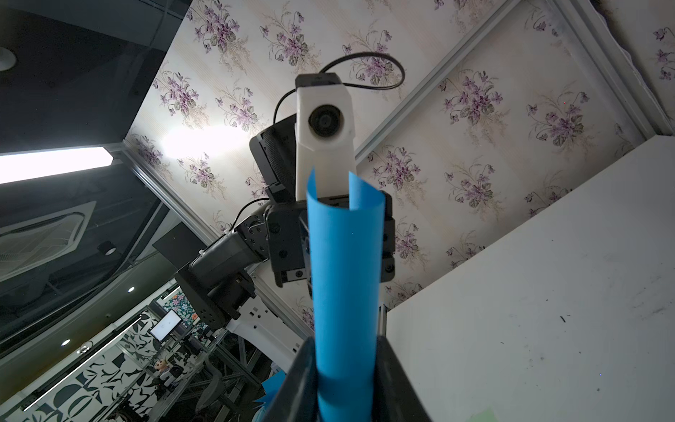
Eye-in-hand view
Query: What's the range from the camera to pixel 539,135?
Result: 55.7 cm.
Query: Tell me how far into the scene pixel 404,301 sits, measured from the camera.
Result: 75.9 cm.
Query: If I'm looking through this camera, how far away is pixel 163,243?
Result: 85.6 cm.
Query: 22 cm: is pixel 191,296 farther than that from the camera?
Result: Yep.
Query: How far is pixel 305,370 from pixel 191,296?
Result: 42.8 cm.
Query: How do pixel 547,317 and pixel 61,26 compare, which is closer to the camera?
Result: Pixel 547,317.
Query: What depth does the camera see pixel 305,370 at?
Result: 7.7 cm.
